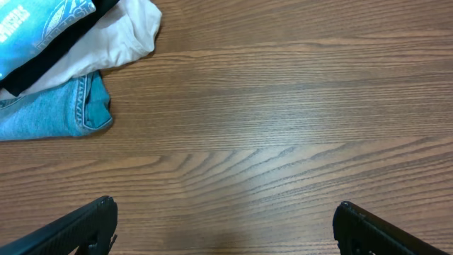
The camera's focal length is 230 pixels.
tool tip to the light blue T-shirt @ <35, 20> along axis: 19.1 centimetres.
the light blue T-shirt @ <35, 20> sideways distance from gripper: Left 19.9 centimetres.
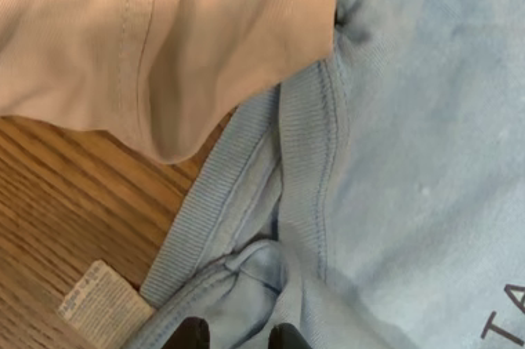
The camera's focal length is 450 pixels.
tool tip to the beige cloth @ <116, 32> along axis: 6.3 centimetres.
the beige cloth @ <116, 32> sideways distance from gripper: Left 3.5 centimetres.
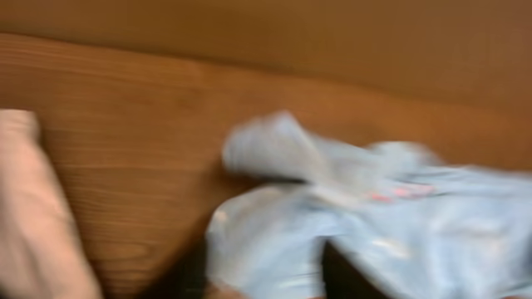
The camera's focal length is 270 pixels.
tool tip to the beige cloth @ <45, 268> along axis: 9.3 centimetres.
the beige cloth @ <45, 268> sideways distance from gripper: Left 19.3 centimetres.
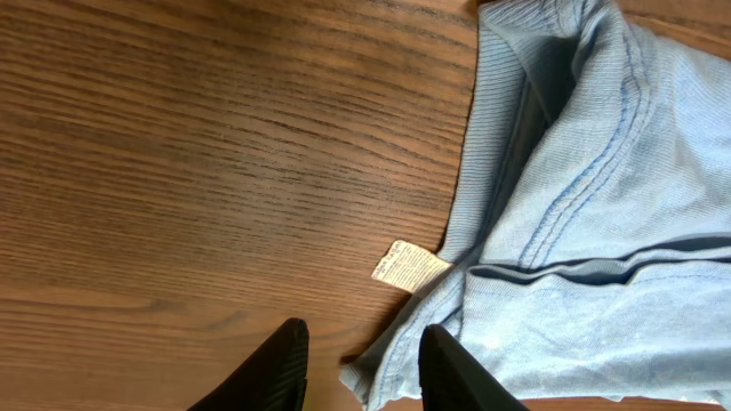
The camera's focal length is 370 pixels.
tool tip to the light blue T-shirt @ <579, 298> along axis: 5.5 centimetres.
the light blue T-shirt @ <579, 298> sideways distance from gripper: Right 9.3 centimetres.
